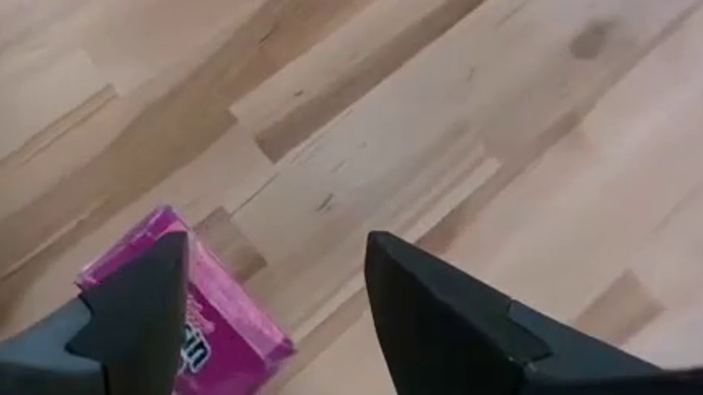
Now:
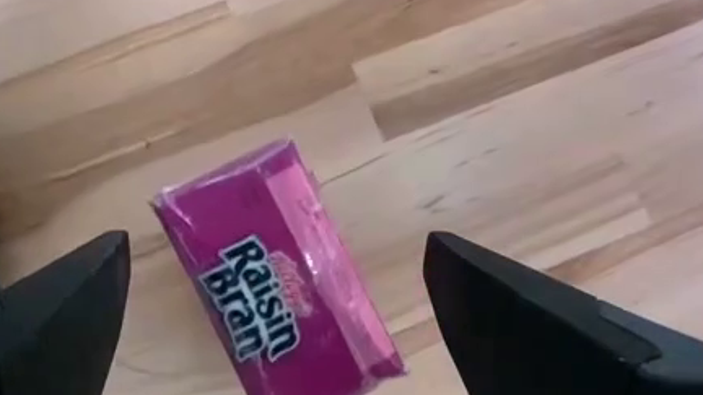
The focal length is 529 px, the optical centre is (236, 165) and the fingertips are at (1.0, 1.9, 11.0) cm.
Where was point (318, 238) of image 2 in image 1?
[206, 270]
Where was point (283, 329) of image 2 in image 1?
[197, 346]
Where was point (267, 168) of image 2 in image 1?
[153, 231]
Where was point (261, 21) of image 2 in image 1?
[145, 94]
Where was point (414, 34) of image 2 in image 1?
[272, 70]
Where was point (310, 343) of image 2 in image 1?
[218, 350]
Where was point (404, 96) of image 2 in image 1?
[279, 122]
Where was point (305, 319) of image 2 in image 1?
[210, 334]
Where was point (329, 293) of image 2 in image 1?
[225, 308]
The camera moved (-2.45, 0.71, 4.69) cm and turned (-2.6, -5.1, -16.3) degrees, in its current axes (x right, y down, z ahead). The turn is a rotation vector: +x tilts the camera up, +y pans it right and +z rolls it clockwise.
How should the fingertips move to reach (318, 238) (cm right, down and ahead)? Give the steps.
In image 1: (206, 270)
Lens distortion: small
With the camera's turn undone = (206, 270) rotated by (2.6, 5.1, 16.3) degrees = (228, 239)
Disparity in x = 228 - 318 = -90 px
Pixels from centre = 228 - 236 = -8 px
Depth = (focal length · move right - pixels from centre · move ahead) / disparity = (529 · (-2.45) - (-8) · 4.69) / (-90) = (-1296.05 - (-37.52)) / (-90) = -1258.53 / (-90) = 14.0 cm
Right of the camera = (x - centre x) · depth / focal length = (318 - 236) · 14.0 / 529 = 2.2 cm
Down from the camera = (y - centre y) · depth / focal length = (238 - 165) · 14.0 / 529 = 1.9 cm
Offset = (right, down, depth) - fingertips = (2.2, 1.9, 14.0) - (1.0, 1.9, 11.0) = (1.2, 0.0, 3.0) cm
Is that point where the fingertips would close? no
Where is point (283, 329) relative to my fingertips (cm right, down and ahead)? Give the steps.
In image 1: (197, 346)
Lens distortion: small
With the camera's turn undone = (197, 346) rotated by (2.6, 5.1, 16.3) degrees = (199, 308)
Disparity in x = 199 - 283 = -84 px
Pixels from centre = 199 - 236 = -37 px
Depth = (focal length · move right - pixels from centre · move ahead) / disparity = (529 · (-2.45) - (-37) · 4.69) / (-84) = (-1296.05 - (-173.53)) / (-84) = -1122.52 / (-84) = 13.4 cm
Right of the camera = (x - centre x) · depth / focal length = (283 - 236) · 13.4 / 529 = 1.2 cm
Down from the camera = (y - centre y) · depth / focal length = (329 - 165) · 13.4 / 529 = 4.2 cm
Offset = (right, down, depth) - fingertips = (1.2, 4.2, 13.4) - (1.0, 1.9, 11.0) = (0.2, 2.3, 2.4) cm
Is that point where the fingertips would close? no
